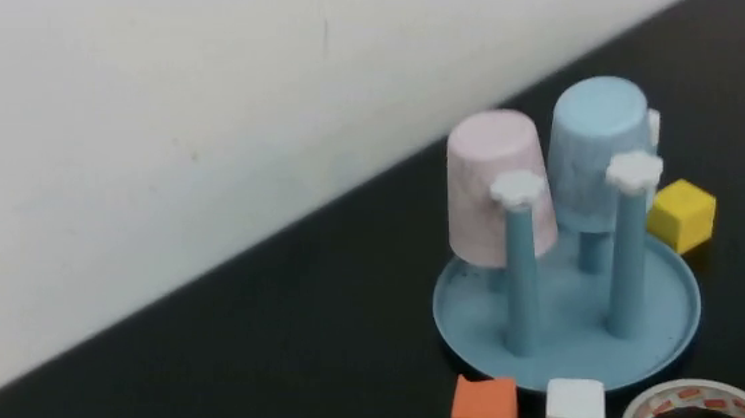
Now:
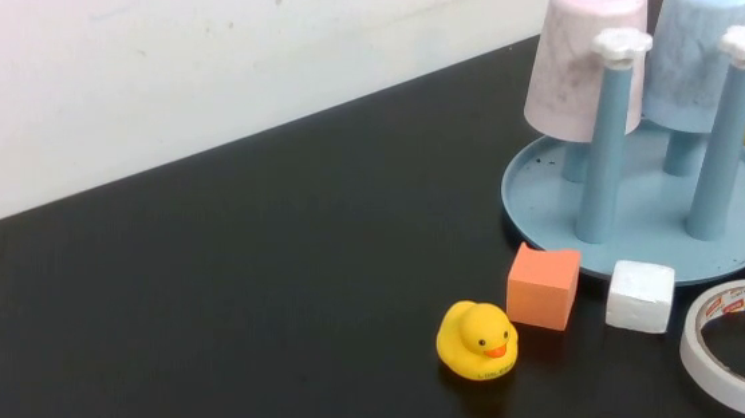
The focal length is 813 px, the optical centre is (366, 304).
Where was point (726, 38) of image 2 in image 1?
[611, 170]
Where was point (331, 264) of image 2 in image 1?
[283, 416]
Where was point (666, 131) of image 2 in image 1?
[574, 233]
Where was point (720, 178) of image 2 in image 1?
[629, 286]
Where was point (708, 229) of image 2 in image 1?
[628, 328]
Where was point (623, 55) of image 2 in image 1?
[520, 201]
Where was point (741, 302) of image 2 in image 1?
[669, 402]
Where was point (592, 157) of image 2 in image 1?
[511, 282]
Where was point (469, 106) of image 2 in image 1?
[391, 223]
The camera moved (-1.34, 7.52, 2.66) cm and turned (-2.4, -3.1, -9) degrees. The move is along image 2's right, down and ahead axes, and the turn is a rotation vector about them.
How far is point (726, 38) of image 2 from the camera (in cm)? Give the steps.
In image 1: (611, 170)
Lens distortion: small
With the camera's turn undone = (611, 170) rotated by (2.4, 3.1, 9) degrees = (683, 177)
Shift in y = 177 - 38 = 139 px
Pixels from centre = 177 - 304 = -127 px
Depth = (focal length * move down - pixels from centre * move ahead) / shift = (813 * 7.52 - (-127) * 2.66) / 139 = (6113.76 - (-337.82)) / 139 = 6451.58 / 139 = 46.4 cm
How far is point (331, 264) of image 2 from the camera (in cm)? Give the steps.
In image 1: (283, 416)
Lens distortion: small
With the camera's turn undone = (283, 416) rotated by (2.4, 3.1, 9) degrees = (314, 370)
Shift in y = 370 - 264 = 106 px
Pixels from centre = 370 - 304 = 66 px
Depth = (focal length * move down - pixels from centre * move ahead) / shift = (813 * 7.52 - 66 * 2.66) / 106 = (6113.76 - 175.56) / 106 = 5938.2 / 106 = 56.0 cm
